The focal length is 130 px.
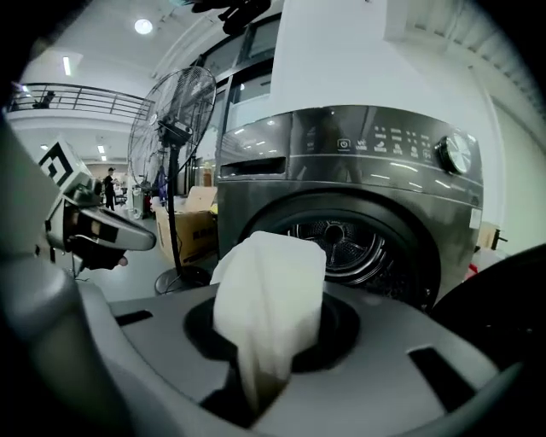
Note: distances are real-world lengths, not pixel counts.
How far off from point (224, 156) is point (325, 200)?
0.254m

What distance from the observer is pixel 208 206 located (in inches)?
45.68

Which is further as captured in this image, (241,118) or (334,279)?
(241,118)

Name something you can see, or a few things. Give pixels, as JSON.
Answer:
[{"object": "cloth", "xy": [269, 295]}]

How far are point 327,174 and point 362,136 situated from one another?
7.8cm

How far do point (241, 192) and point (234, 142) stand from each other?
0.121 meters

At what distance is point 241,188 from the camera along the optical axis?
266 millimetres

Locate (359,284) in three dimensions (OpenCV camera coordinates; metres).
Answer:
(0.427, 0.367, 0.546)

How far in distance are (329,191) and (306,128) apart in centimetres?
11.0

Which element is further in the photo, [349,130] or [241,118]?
[241,118]

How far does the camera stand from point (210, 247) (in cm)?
120.3

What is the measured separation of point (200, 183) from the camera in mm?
2052

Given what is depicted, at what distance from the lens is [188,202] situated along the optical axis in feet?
4.300

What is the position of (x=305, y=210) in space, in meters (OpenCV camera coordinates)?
(0.050, -0.005, 0.217)

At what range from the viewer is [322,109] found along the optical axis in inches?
6.71

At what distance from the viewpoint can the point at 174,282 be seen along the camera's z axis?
0.690 meters

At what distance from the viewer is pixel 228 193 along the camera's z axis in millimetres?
290

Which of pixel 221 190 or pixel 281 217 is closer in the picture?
pixel 281 217
